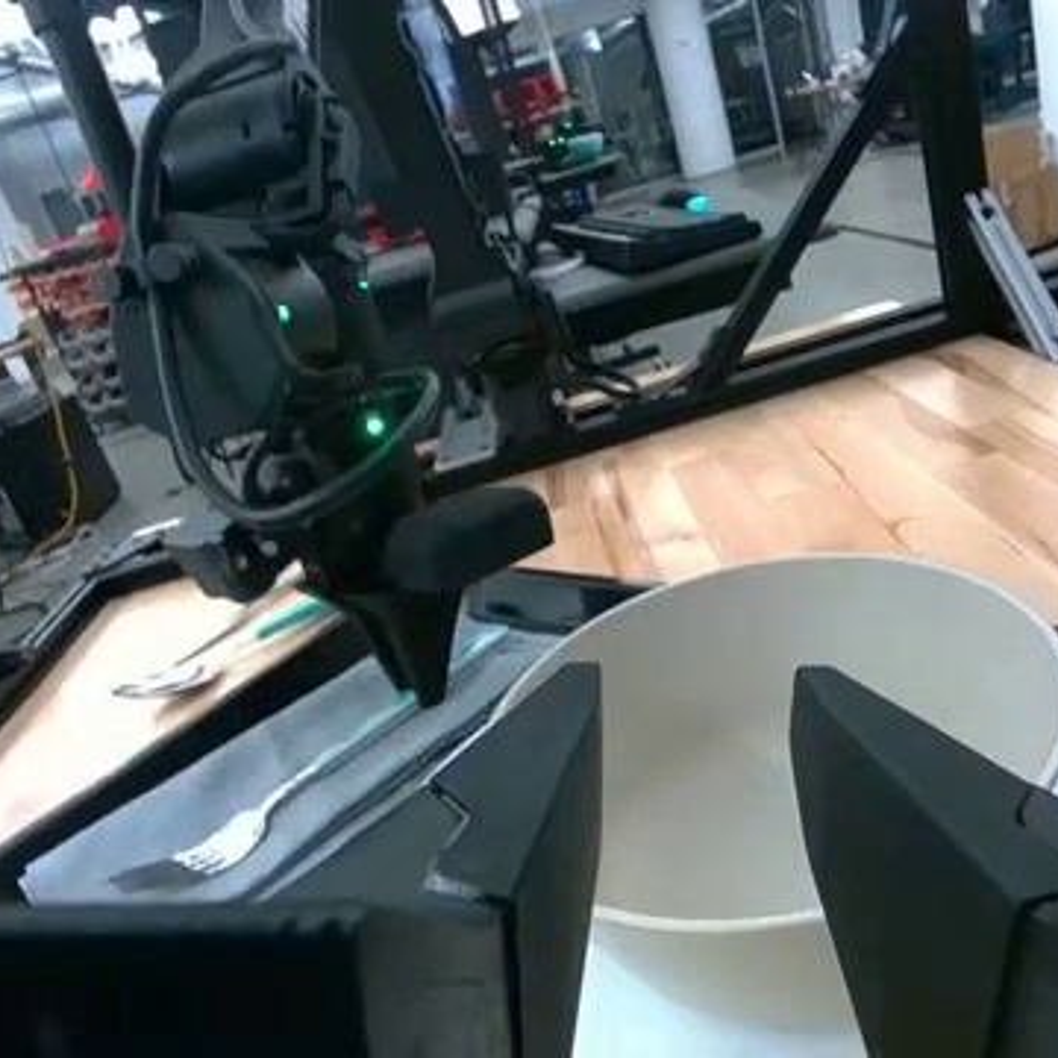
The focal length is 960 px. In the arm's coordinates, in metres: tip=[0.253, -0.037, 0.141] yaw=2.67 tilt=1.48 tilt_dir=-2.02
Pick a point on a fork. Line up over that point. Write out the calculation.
Fork: at (263, 824)
Going straight down, the gripper lands: below the image
Gap right in the image ≈ -0.206 m
Gap up in the image ≈ 0.215 m
Image right, in the arm's axes = (cos(yaw), sin(yaw)) = (cos(2.67), sin(2.67)) = (-0.891, 0.454)
Image up, in the arm's axes = (-sin(yaw), cos(yaw)) = (-0.454, -0.891)
Move = gap right * image right + gap up * image up = -0.206 * (-0.891, 0.454) + 0.215 * (-0.454, -0.891) = (0.086, -0.285) m
New position = tip + move = (0.253, -0.037) + (0.086, -0.285) = (0.339, -0.322) m
Distance to move = sqrt(0.086^2 + (-0.285)^2) = 0.298 m
Lined up to begin with (within 0.02 m)? 0.298 >= 0.02, so no
